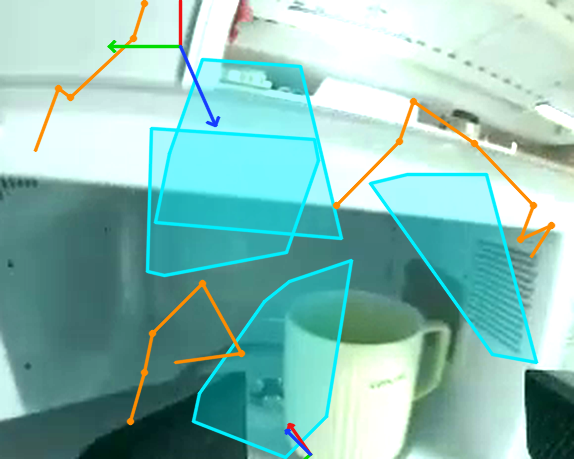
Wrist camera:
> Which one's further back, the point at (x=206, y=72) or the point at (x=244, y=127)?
point at (x=206, y=72)
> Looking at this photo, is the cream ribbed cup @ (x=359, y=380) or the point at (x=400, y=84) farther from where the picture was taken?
point at (x=400, y=84)
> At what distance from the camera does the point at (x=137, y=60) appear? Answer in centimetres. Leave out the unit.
42.9
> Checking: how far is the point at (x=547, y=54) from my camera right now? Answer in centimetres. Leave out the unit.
215.5
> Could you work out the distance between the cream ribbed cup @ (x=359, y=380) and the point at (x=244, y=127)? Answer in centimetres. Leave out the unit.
13.3
